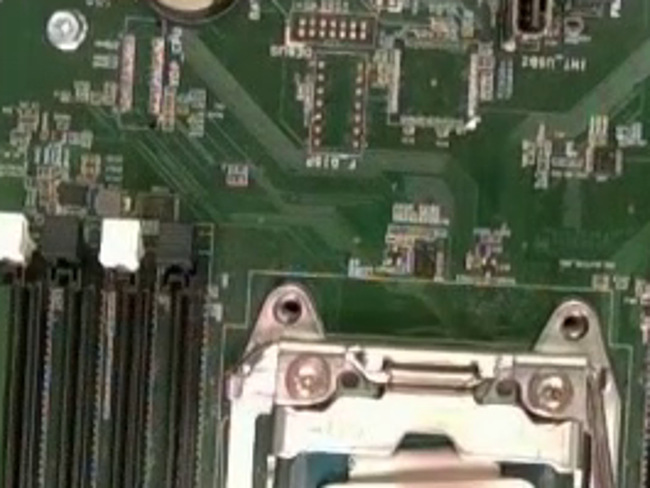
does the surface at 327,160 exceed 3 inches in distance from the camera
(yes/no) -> Yes.
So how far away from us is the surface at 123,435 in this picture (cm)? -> ~19.2 centimetres.
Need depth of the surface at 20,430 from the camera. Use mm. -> ~193 millimetres.
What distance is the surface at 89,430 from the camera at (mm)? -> ~193 millimetres.
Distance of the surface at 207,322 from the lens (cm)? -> ~19.3 centimetres.
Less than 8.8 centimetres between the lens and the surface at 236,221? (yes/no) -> No.
